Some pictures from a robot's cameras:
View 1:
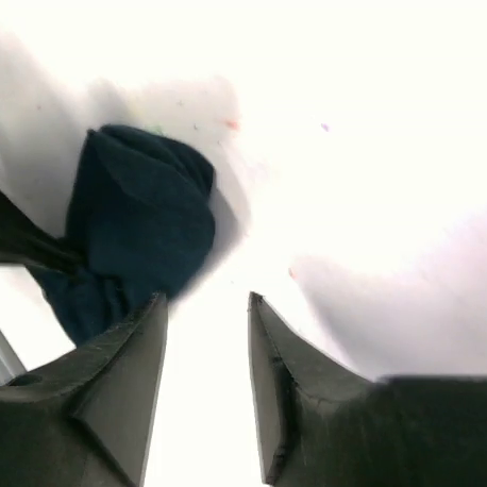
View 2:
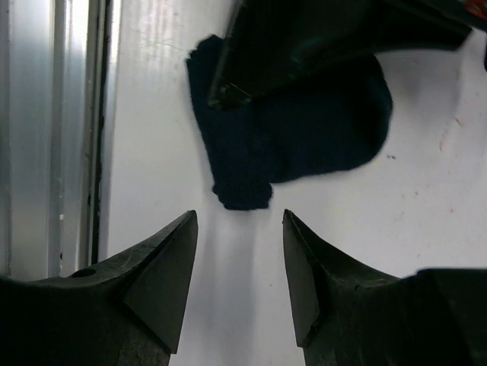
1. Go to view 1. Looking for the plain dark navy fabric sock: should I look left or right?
left
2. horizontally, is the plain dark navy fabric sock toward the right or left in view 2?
right
